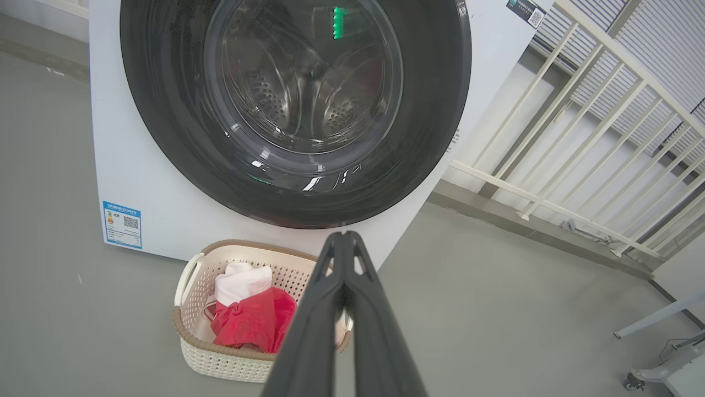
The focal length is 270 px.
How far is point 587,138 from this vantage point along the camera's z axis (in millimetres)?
1557

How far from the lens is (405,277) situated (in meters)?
0.952

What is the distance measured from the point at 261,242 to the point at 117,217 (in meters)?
0.286

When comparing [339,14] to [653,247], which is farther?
[653,247]

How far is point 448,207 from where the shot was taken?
1640mm

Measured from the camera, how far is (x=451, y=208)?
64.73 inches

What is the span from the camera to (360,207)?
0.524m

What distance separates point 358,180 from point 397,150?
9.2 centimetres

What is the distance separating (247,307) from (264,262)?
12.1 cm

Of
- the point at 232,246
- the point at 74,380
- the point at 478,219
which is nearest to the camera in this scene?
the point at 74,380

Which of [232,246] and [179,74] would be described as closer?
[179,74]

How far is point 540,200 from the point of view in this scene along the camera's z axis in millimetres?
1736

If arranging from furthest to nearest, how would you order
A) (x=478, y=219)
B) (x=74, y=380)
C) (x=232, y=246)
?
(x=478, y=219), (x=232, y=246), (x=74, y=380)

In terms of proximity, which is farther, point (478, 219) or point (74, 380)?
point (478, 219)

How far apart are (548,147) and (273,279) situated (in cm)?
178.4

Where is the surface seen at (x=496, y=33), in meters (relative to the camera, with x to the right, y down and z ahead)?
(0.219, -0.272, 0.399)

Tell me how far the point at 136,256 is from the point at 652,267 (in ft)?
11.169

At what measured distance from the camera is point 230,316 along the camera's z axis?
44.8 cm

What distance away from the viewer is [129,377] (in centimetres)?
39.0

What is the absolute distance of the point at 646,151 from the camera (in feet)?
5.390

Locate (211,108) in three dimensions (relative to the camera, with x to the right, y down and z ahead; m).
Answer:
(-0.234, -0.170, 0.437)

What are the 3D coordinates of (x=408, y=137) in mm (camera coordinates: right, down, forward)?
(98, -130, 471)

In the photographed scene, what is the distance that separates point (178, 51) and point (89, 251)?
41.9 cm
